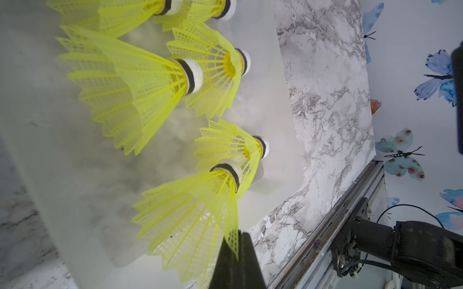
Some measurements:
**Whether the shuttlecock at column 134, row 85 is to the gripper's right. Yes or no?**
No

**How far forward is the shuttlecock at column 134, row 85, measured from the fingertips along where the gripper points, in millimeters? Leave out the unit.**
21

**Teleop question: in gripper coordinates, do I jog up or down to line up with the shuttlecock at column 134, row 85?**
up

